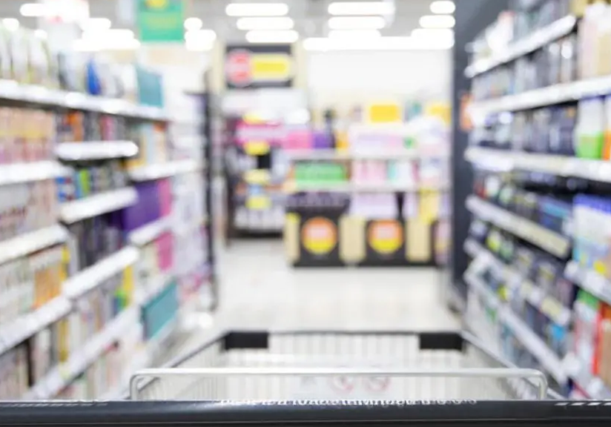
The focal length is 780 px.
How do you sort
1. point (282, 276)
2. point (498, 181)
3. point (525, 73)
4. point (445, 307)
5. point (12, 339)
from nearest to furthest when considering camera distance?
point (12, 339), point (525, 73), point (498, 181), point (445, 307), point (282, 276)

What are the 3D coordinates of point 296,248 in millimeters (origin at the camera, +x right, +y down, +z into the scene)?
(-107, 449, 9915)

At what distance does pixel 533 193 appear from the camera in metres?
4.53

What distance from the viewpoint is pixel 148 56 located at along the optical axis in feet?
29.7

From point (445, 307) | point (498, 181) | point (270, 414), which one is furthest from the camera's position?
point (445, 307)

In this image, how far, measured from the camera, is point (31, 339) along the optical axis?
352 cm

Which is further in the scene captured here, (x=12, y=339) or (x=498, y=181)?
(x=498, y=181)

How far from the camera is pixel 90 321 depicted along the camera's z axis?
4358mm

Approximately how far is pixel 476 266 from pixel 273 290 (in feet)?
9.85

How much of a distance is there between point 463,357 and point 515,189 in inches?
113

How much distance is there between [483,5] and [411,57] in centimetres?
1502

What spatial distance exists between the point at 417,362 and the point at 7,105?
2597 mm

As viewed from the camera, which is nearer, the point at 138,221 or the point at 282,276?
the point at 138,221

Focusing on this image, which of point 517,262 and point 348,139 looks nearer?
point 517,262

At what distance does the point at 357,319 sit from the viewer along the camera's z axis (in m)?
7.13

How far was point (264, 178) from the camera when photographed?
42.8 ft

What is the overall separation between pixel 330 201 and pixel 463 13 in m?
3.66

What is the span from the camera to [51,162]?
3.78 metres

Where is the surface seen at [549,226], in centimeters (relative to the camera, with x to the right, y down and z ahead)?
(129, 7, 407)

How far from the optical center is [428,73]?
21097mm

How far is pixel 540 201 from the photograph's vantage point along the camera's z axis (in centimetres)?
428

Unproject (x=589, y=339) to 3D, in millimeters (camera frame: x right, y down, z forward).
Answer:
(1240, 552, 3352)

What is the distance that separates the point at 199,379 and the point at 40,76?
219cm
